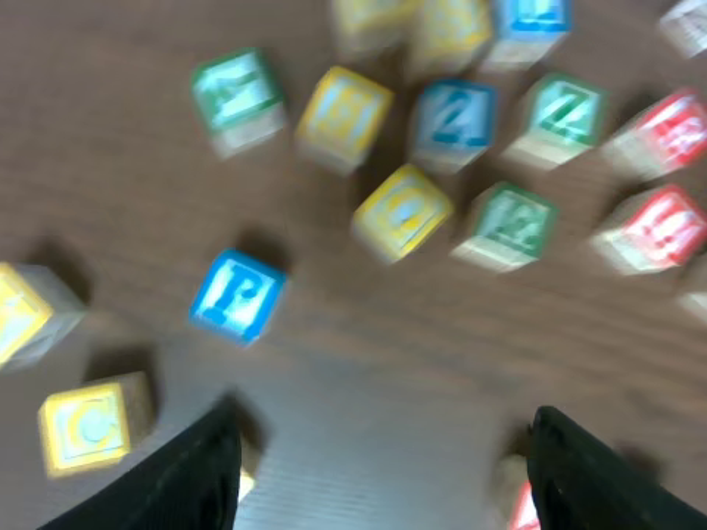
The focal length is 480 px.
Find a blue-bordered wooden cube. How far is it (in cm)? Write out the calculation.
Pixel: (240, 289)
Edge pixels: (221, 332), (255, 260)
Apparent span = sqrt((255 - 221)^2 + (332 - 260)^2) = 80 px
True span ≈ 3.3 cm
Distance from the camera = focal length * true span / apparent span = 480 * 3.3 / 80 = 19.8 cm
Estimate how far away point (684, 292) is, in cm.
25.9
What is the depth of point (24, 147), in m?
0.226
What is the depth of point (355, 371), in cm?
23.7
